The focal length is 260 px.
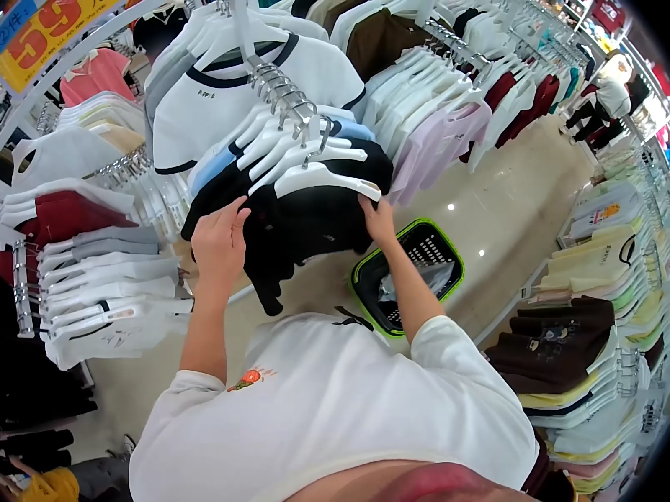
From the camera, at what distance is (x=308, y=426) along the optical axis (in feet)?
0.635

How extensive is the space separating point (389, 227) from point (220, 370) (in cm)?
42.7

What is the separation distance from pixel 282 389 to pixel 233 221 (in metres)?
0.226

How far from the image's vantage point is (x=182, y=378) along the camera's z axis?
1.045 ft

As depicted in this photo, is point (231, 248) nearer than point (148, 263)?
Yes

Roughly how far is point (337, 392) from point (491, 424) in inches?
6.87

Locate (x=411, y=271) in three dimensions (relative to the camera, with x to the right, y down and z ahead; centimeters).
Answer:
(14.8, 4.0, 48.5)

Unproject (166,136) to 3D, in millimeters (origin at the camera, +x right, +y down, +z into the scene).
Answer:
(-321, -225, 384)

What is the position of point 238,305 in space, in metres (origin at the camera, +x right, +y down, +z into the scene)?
(-0.497, 0.283, 1.246)

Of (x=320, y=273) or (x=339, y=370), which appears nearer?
(x=339, y=370)

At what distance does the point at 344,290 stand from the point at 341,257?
0.754ft

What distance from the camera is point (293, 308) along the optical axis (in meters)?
1.329

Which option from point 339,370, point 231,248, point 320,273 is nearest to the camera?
point 339,370

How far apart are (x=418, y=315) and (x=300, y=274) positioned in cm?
106.6

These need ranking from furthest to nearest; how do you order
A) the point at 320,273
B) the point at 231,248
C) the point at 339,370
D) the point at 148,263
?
the point at 320,273 → the point at 148,263 → the point at 231,248 → the point at 339,370

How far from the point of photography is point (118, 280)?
1.260 ft

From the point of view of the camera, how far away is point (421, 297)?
455 millimetres

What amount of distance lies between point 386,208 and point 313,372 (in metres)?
0.374

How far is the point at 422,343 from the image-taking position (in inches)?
16.29

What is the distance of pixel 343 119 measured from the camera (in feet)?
1.605

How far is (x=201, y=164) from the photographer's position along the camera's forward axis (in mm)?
440

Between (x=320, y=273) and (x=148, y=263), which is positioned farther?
(x=320, y=273)

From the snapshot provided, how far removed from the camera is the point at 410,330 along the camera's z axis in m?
0.456
